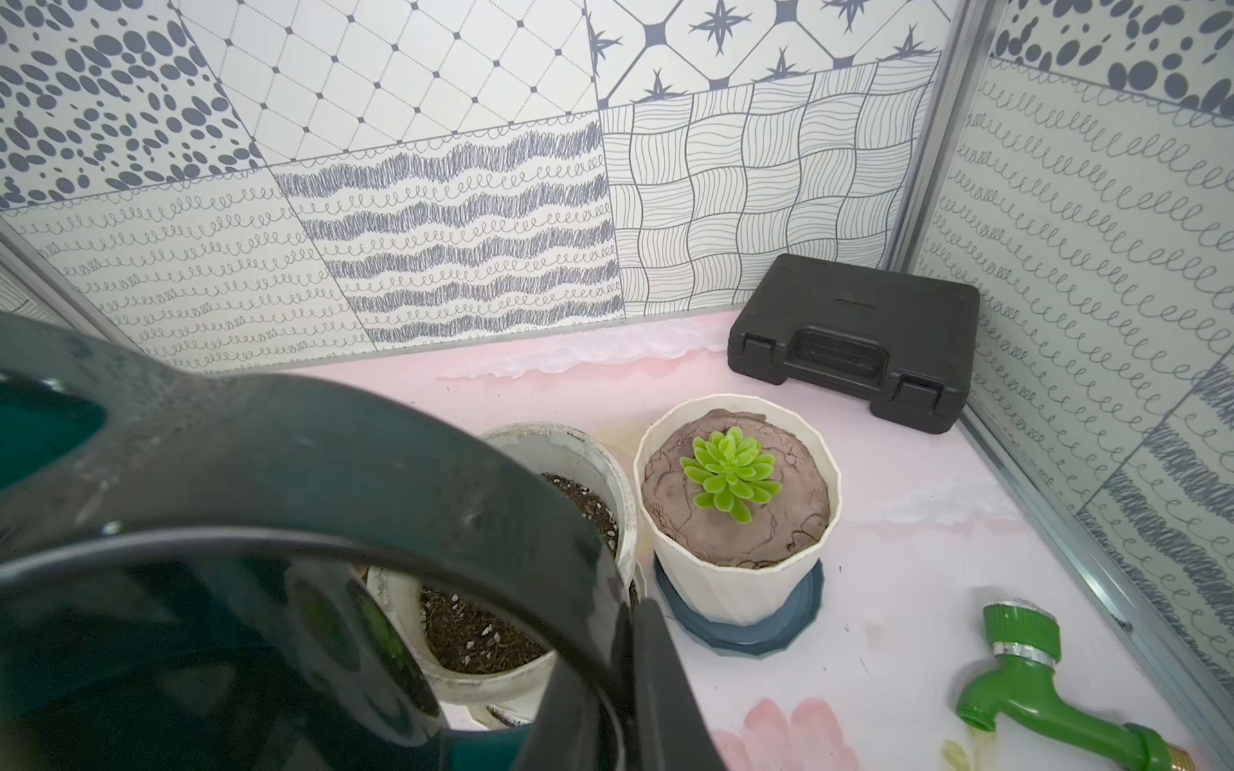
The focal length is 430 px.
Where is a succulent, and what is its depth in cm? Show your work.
Location: (731, 477)
Opposite edges: (697, 506), (758, 442)
Apparent size = sqrt((758 - 697)^2 + (506 - 442)^2) = 88 px
Actual size: about 6.0 cm
Distance from the camera = focal length * actual size / apparent size = 430 * 6.0 / 88 = 29.3 cm
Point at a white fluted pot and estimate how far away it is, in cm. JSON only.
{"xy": [734, 586], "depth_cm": 26.3}
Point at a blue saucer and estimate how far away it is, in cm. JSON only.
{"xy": [734, 641], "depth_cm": 32.9}
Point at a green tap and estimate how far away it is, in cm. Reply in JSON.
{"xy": [1022, 682], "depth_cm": 27.7}
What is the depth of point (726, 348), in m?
0.58
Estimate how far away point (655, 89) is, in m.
0.49
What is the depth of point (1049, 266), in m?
0.41
